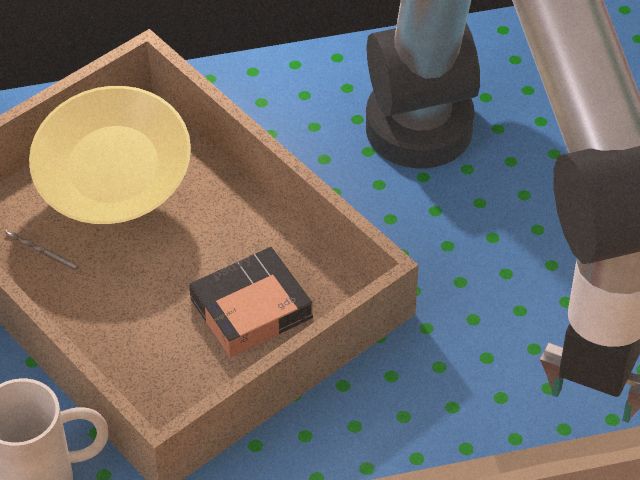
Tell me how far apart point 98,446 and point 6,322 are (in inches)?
7.15

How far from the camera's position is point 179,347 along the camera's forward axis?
5.626ft

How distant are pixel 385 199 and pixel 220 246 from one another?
0.562 ft

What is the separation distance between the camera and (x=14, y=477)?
5.126 feet

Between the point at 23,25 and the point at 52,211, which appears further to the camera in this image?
the point at 23,25

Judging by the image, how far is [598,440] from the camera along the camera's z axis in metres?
1.020

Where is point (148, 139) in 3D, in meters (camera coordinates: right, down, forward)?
(-0.165, -0.096, 1.790)

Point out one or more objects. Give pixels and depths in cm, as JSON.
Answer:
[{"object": "box", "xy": [251, 301], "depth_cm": 171.6}, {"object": "plate", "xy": [109, 154], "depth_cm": 178.4}]

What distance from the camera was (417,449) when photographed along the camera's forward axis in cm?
164.7

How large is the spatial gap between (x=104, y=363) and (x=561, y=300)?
430 millimetres

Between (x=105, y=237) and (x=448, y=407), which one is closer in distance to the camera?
(x=448, y=407)

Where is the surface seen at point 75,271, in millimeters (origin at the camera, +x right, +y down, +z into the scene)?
(-232, 30, 1771)

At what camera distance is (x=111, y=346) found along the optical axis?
1716mm

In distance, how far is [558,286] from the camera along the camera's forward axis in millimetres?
1762

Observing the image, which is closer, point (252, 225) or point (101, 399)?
point (101, 399)

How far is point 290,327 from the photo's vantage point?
172.5 centimetres

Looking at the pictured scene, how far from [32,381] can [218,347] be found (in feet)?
0.697

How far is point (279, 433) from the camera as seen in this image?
1659mm
